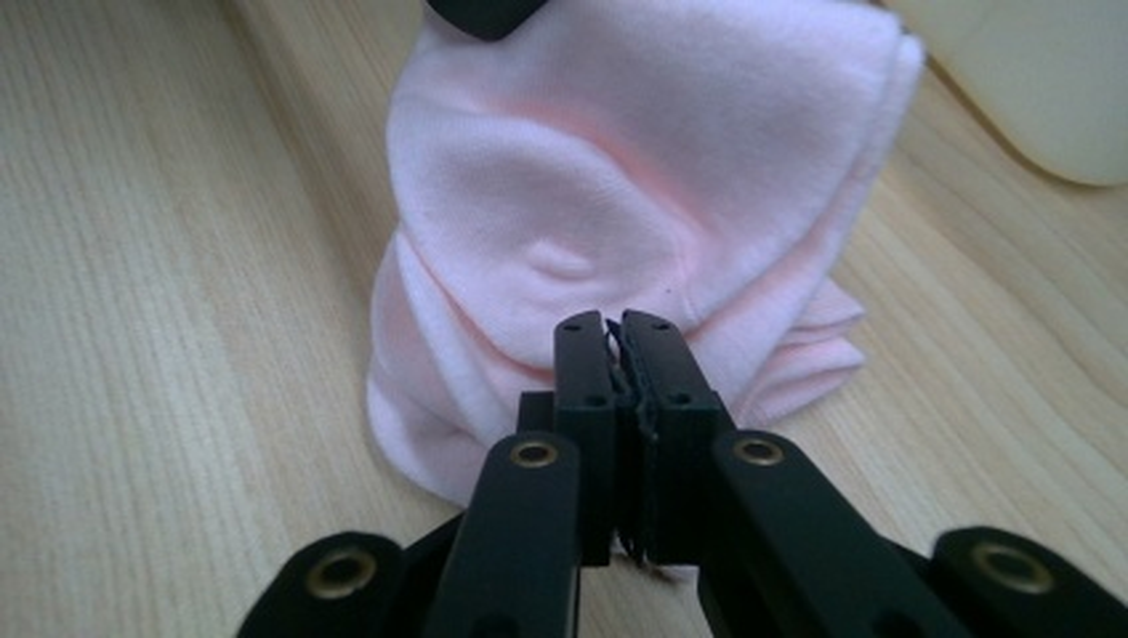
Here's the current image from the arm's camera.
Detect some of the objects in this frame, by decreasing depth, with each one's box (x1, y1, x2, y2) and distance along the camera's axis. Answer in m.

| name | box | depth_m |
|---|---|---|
| beige plastic object | [886, 0, 1128, 186] | 0.151 |
| pink cloth | [370, 0, 920, 502] | 0.099 |
| black plastic part | [553, 311, 617, 566] | 0.079 |
| black plastic part | [620, 311, 732, 564] | 0.076 |
| black plastic part | [423, 431, 580, 638] | 0.055 |
| black plastic part | [928, 526, 1128, 638] | 0.054 |
| black plastic part | [705, 431, 968, 638] | 0.053 |

